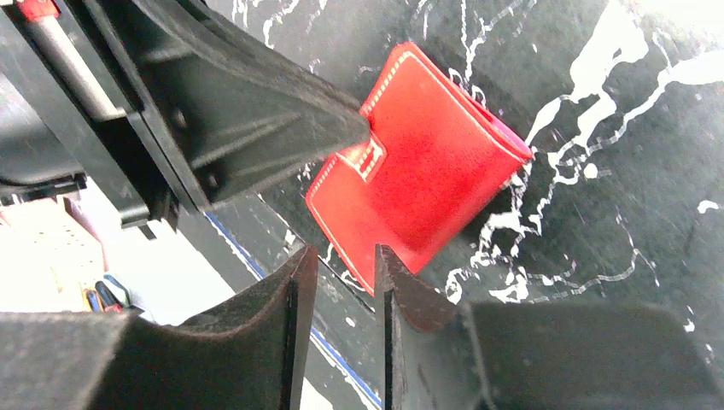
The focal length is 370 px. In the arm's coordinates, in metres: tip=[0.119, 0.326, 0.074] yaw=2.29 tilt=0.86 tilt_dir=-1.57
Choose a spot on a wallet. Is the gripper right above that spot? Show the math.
Wallet: at (403, 187)
Going straight down, the gripper lands at: (393, 226)
Gap right in the image ≈ 0.004 m
Gap up in the image ≈ 0.019 m
Image right, in the arm's axes = (cos(yaw), sin(yaw)) = (cos(2.29), sin(2.29)) = (-0.659, 0.752)
Image up, in the arm's axes = (-sin(yaw), cos(yaw)) = (-0.752, -0.659)
Move = gap right × image right + gap up × image up = 0.004 × (-0.659, 0.752) + 0.019 × (-0.752, -0.659) = (-0.017, -0.010) m
Target = tip + move = (0.119, 0.326) + (-0.017, -0.010) = (0.102, 0.316) m
Distance to move = √((-0.017)² + (-0.010)²) = 0.01972 m
Lined up (within 0.02 m)? 0.01972 < 0.02, so yes
